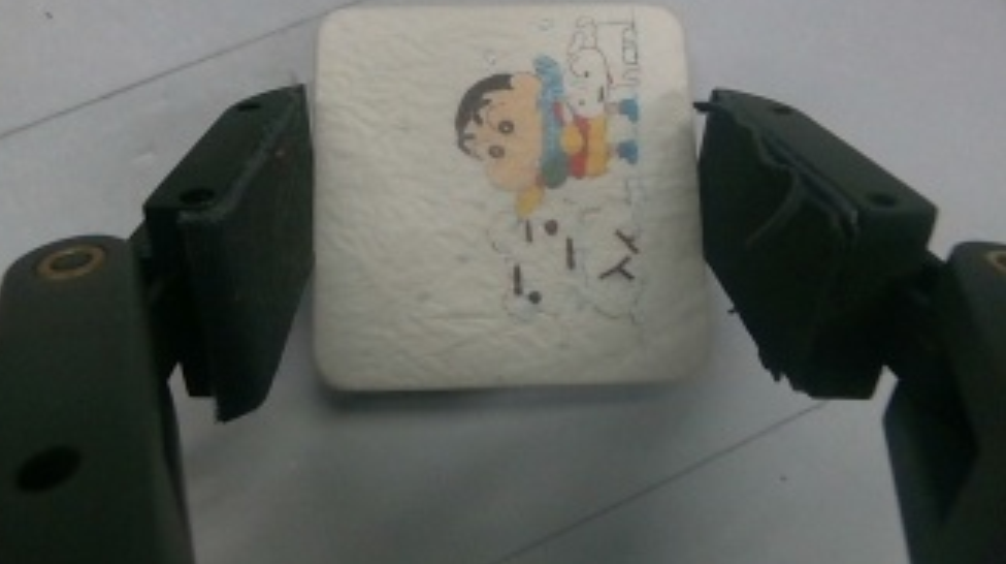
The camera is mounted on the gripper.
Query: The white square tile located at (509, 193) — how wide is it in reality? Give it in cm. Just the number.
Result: 5.5
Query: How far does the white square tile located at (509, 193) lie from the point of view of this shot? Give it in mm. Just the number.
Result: 97
